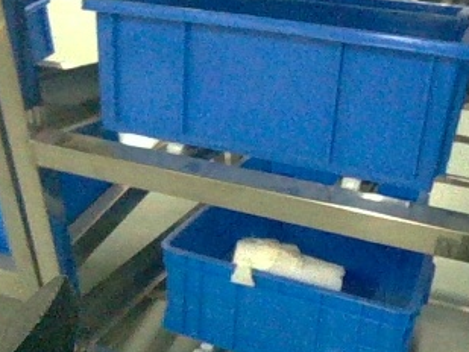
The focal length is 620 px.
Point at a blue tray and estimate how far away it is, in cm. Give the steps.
Pixel: (348, 337)
Edges: (165, 256), (412, 329)
Apparent size = sqrt((412 - 165)**2 + (329 - 256)**2) = 258 px
True size ~ 40.6 cm
Distance from the camera = focal length * true size / apparent size = 620 * 40.6 / 258 = 97.6 cm
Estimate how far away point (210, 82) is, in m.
0.734
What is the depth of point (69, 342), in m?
0.093
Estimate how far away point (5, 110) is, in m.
0.780
